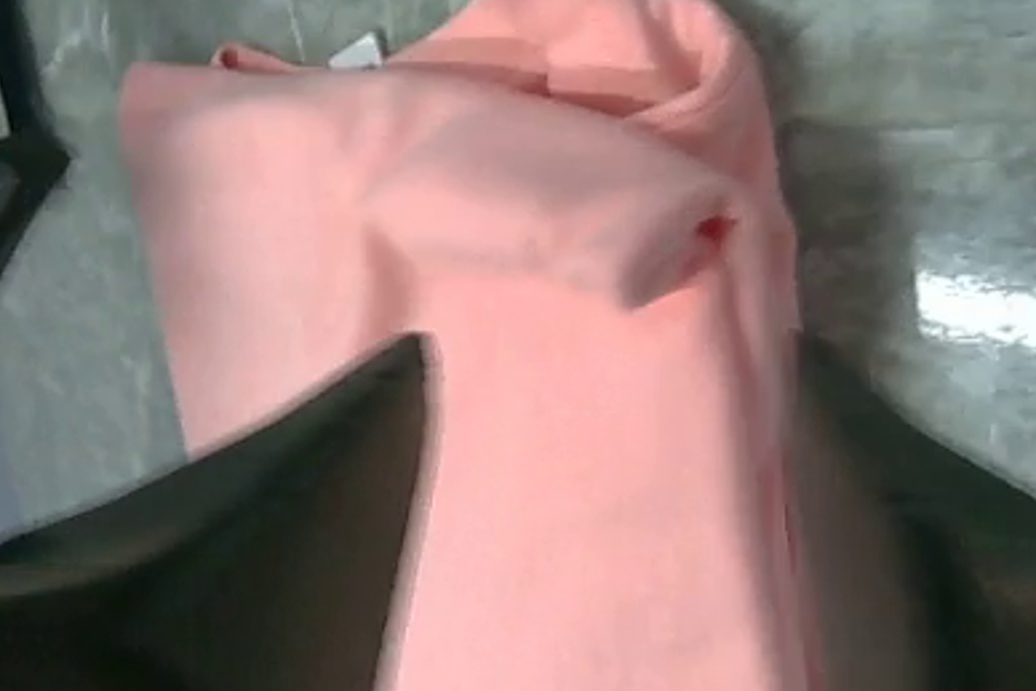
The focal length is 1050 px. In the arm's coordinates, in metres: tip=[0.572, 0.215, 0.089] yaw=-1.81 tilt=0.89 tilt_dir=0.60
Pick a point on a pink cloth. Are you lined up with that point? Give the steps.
Pink cloth: at (543, 193)
Where the gripper would land if lowered vertically: (780, 277)
Gap right in the image ~ -0.036 m
Gap up in the image ~ 0.012 m
Image right, in the arm's axes = (cos(yaw), sin(yaw)) = (cos(-1.81), sin(-1.81)) = (-0.237, -0.972)
Image up, in the arm's axes = (-sin(yaw), cos(yaw)) = (0.972, -0.237)
Move = gap right * image right + gap up * image up = -0.036 * (-0.237, -0.972) + 0.012 * (0.972, -0.237) = (0.020, 0.032) m
Target = tip + move = (0.572, 0.215) + (0.020, 0.032) = (0.592, 0.247) m
Distance to move = sqrt(0.020**2 + 0.032**2) = 0.038 m
Lined up (within 0.02 m)? 0.038 >= 0.02, so no
